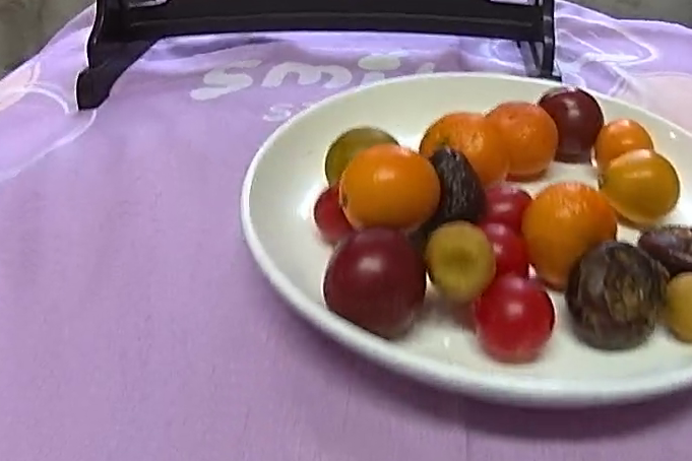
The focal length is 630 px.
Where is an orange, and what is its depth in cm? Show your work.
Position in the image: (565, 220)
Edge pixels: (536, 197), (585, 251)
Size in the image = √((585 - 536)² + (251 - 197)²) = 73 px
True size ≈ 3.0 cm
Distance = focal length · true size / size in the image = 630 · 3.0 / 73 = 25.9 cm
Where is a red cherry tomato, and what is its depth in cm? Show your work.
Position in the image: (514, 312)
Edge pixels: (514, 274), (514, 361)
Size in the image = 361 - 274 = 87 px
True size ≈ 3.2 cm
Distance = focal length · true size / size in the image = 630 · 3.2 / 87 = 23.2 cm
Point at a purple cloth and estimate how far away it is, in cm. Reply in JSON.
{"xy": [45, 326], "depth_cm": 24.3}
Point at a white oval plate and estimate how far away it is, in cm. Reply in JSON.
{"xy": [395, 106], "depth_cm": 35.7}
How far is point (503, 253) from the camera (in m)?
0.247
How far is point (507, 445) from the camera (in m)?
0.219
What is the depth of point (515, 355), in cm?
23.9
